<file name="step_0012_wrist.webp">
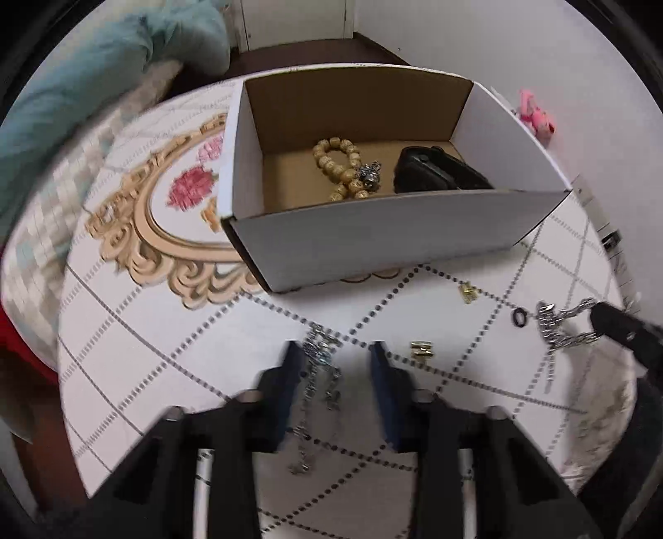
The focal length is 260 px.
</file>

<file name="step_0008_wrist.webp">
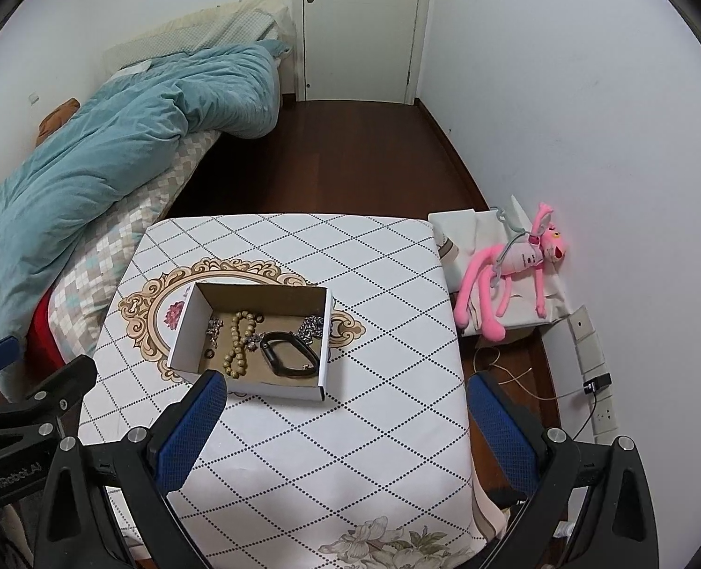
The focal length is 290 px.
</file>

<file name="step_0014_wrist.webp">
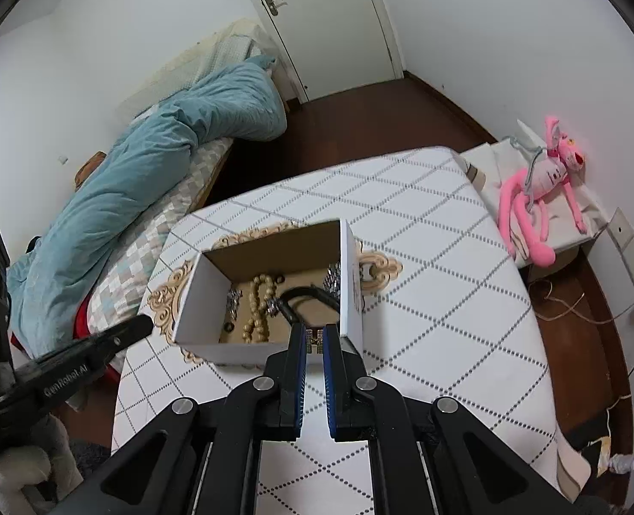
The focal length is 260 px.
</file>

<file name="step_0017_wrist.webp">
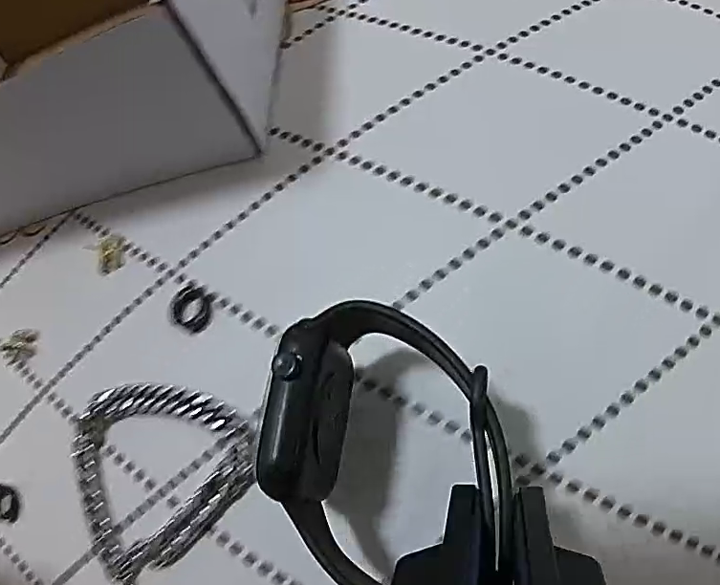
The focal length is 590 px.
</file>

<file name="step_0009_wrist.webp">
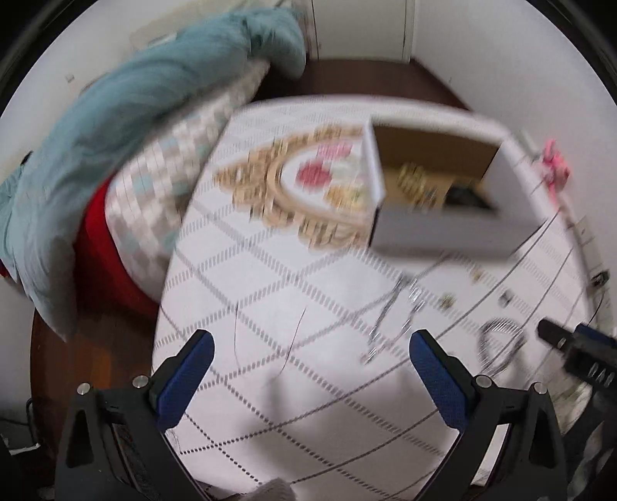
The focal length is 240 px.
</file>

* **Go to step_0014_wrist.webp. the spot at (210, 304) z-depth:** 11.6 inches
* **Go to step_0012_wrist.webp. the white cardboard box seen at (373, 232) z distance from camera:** 4.0 inches
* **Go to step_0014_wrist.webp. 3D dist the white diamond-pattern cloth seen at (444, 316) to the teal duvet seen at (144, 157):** 26.7 inches
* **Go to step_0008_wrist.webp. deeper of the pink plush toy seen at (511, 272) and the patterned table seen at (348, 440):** the pink plush toy
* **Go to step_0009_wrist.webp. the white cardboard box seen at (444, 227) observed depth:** 6.8 inches
